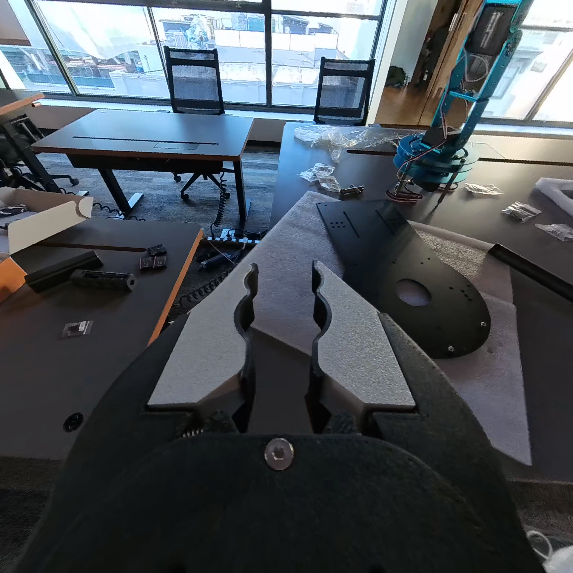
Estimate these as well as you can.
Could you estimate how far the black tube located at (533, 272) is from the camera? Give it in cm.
30.1 centimeters
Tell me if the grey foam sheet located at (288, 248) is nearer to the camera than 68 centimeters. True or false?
true
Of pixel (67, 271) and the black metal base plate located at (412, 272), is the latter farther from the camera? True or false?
false
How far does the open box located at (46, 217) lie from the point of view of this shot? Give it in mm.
744 millimeters
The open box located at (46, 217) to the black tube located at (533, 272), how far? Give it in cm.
115.8 centimeters
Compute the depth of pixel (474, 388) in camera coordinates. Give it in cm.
21.7 centimeters
